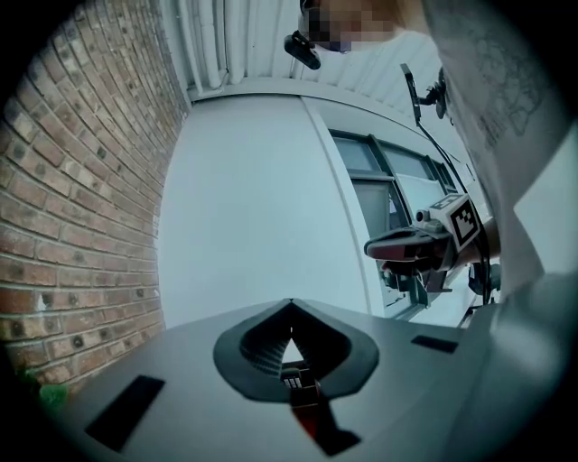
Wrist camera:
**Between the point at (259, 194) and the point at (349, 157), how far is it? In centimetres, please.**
138.2 cm

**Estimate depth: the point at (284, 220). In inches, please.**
27.0 in

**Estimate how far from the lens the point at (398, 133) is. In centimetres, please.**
162.8 cm

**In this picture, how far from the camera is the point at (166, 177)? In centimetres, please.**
62.9 cm

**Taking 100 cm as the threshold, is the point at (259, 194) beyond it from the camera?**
No

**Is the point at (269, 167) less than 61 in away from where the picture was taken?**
Yes

